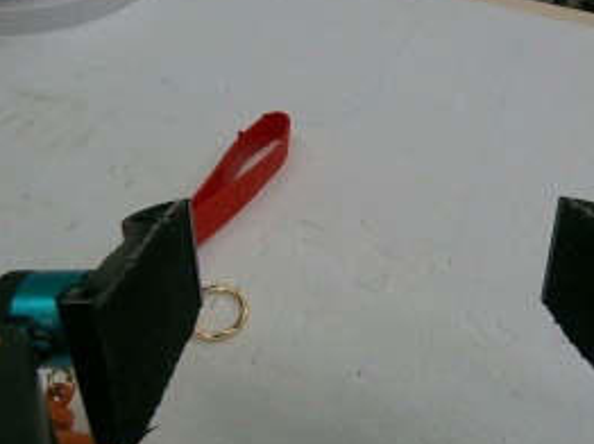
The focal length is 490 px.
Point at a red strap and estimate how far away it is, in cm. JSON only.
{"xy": [227, 191], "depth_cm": 20.7}
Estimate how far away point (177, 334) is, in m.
0.099
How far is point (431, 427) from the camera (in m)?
0.160
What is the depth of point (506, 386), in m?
0.170
